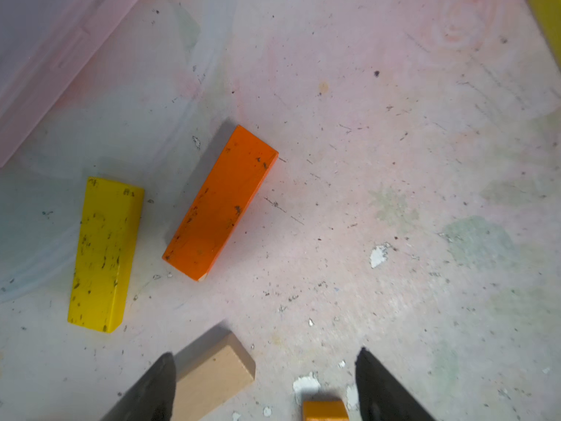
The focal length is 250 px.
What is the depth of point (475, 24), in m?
0.143
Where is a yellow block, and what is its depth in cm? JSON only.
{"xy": [112, 199], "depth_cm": 14.8}
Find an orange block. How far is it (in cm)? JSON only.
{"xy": [247, 158], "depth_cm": 14.2}
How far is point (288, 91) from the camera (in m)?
0.150
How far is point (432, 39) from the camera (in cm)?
14.4
